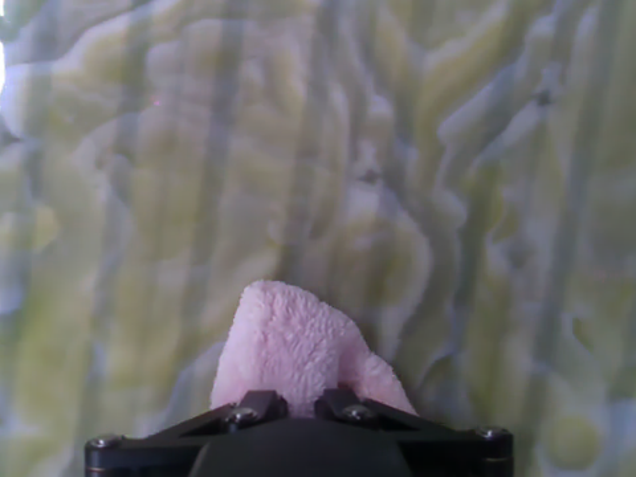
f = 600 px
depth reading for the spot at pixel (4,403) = 10.8 inches
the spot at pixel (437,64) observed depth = 10.2 inches
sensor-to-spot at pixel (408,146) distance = 10.3 inches
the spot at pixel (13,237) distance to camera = 10.4 inches
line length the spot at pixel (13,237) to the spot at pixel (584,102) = 10.1 inches
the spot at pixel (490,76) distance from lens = 10.2 inches
